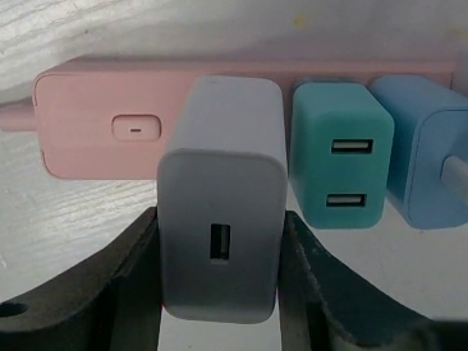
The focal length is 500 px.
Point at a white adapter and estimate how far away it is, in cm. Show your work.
Location: (223, 166)
Edges: (157, 199), (285, 199)
Size in pixels = 285 - 157 = 128 px
Physical size ≈ 3.2 cm
Distance from the camera = focal length × physical size / size in pixels = 500 × 3.2 / 128 = 12.5 cm
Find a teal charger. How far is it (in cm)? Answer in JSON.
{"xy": [342, 125], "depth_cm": 14.7}
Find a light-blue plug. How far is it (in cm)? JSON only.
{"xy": [441, 124], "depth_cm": 14.9}
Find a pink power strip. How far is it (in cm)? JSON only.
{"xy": [109, 112], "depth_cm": 18.6}
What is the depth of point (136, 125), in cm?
18.9
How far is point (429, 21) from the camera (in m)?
0.207
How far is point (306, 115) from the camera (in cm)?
15.3
